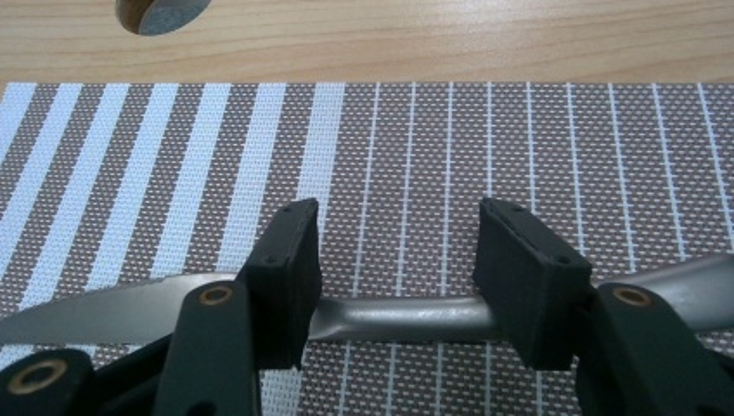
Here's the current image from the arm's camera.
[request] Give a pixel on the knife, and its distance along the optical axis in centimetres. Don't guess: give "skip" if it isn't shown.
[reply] [381, 314], 10.6 centimetres
